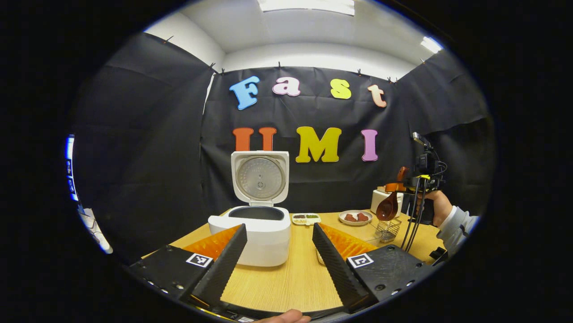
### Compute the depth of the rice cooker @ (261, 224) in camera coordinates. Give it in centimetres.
32.3 cm

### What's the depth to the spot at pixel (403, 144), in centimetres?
94.2 cm

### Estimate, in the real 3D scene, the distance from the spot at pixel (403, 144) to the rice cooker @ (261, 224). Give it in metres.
1.313 m

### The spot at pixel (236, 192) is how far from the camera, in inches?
21.9 in

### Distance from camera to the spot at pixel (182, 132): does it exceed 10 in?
yes

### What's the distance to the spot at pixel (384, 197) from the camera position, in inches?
24.1 in

